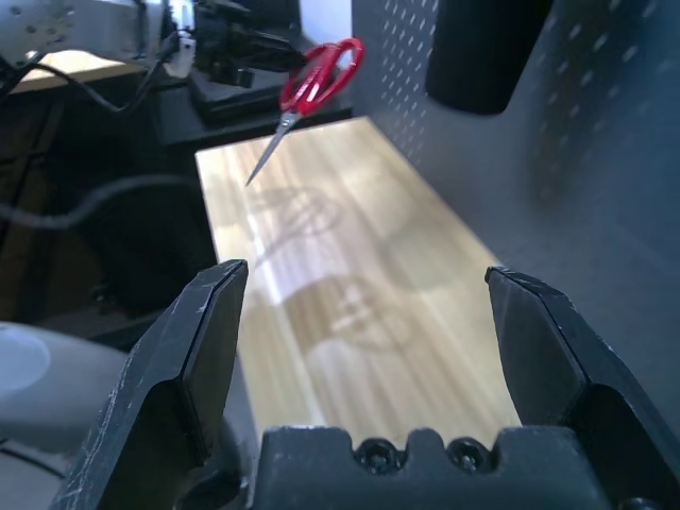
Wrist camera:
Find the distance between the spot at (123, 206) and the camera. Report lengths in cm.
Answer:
91.2 centimeters
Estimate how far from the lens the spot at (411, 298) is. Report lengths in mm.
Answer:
436 millimeters
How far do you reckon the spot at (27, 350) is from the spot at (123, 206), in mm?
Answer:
634 millimeters
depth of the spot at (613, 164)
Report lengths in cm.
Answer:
29.9 centimeters
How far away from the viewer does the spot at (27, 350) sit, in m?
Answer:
0.342 meters
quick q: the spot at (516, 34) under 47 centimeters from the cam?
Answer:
yes
